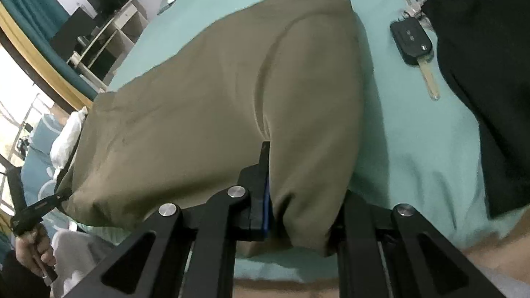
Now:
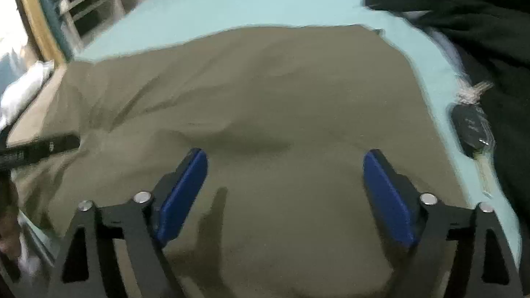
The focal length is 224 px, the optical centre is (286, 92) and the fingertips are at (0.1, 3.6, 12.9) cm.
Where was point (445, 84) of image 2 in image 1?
[391, 6]
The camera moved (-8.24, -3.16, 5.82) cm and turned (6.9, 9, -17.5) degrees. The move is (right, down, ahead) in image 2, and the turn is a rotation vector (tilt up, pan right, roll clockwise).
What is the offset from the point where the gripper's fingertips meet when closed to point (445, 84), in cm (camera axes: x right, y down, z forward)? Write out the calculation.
In image 1: (391, 6)
Lens distortion: too large to triangulate
Estimated depth ≈ 24.1 cm
Right of the camera ≈ 20.9 cm
Down from the camera ≈ -1.1 cm
Offset = (right, down, depth) - fingertips = (20.9, -1.1, 24.1) - (0.1, 3.6, 12.9) = (20.8, -4.7, 11.2) cm
Between the fingers? no
